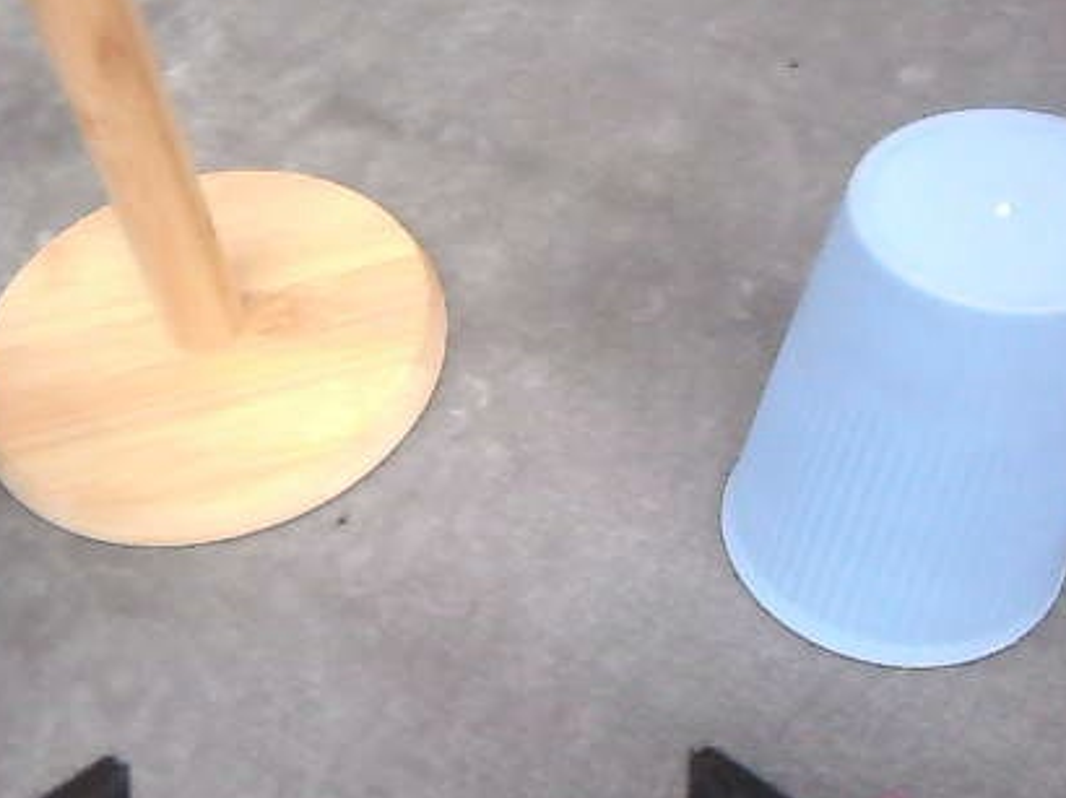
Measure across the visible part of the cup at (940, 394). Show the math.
Actual size ≈ 12.6 cm
Opposite edges: (853, 657), (1035, 112)
Size in pixels = √((1035 - 853)² + (657 - 112)²) = 575 px
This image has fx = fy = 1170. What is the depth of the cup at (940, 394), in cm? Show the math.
Depth = focal length × actual size / size in pixels = 1170 × 12.6 / 575 = 25.6 cm
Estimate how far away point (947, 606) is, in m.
0.27
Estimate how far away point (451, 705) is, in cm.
29.6
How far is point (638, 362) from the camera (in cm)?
35.2
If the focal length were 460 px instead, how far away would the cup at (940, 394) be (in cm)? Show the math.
Depth = focal length × actual size / size in pixels = 460 × 12.6 / 575 = 10.1 cm
